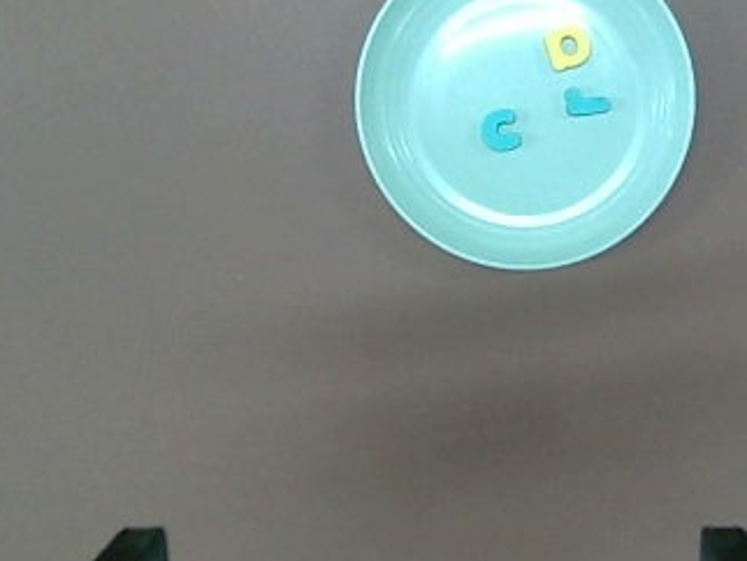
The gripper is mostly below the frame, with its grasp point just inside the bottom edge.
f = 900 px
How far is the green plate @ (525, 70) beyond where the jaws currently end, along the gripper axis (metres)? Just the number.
0.387
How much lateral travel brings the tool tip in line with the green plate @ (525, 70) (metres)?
0.028 to the right
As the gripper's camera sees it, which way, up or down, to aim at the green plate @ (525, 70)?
up
